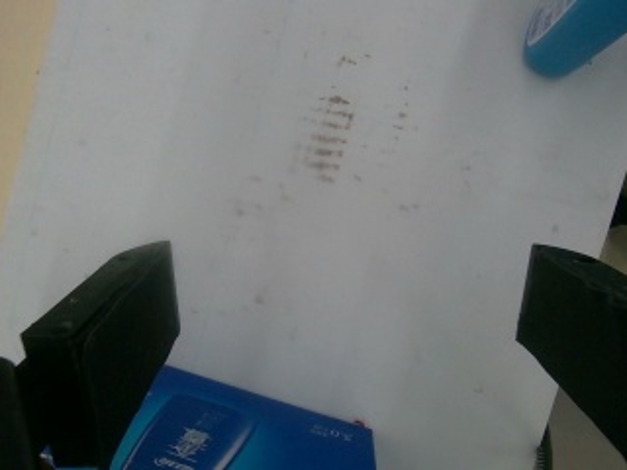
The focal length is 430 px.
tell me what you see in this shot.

a gripper's two dark fingers hang over a marked white surface, with a blue box at the bottom and part of a blue container in the top right corner.

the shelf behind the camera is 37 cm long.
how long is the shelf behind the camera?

the shelf is 37 cm long.

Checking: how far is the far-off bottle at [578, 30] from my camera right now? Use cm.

28.6

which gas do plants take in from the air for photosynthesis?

carbon dioxide

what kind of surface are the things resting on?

they're on a flat white surface with some brownish smudges on it.

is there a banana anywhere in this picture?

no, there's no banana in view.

